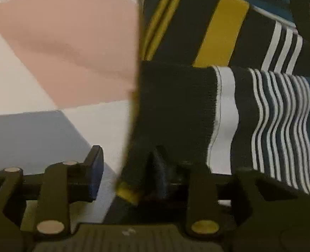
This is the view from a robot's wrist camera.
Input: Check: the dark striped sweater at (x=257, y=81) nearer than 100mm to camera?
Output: No.
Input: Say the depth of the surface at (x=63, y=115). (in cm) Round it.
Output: It's 18cm away.
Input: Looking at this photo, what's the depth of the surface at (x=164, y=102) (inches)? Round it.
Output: Estimated at 7in.
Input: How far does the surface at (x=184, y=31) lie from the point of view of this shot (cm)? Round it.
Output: 20cm from the camera.
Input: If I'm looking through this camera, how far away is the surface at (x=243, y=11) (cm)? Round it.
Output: The camera is 21cm from the surface at (x=243, y=11).
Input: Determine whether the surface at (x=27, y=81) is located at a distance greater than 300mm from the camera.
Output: No.
